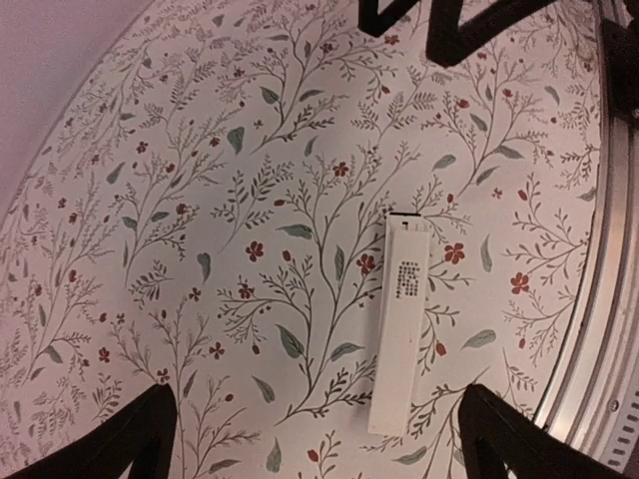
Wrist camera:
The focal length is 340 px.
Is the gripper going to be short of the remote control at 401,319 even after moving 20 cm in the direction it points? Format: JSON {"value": false}
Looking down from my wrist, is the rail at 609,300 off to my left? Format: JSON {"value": false}
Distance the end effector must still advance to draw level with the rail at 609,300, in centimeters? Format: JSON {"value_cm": 11.6}
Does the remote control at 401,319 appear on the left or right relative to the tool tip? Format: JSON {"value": "right"}
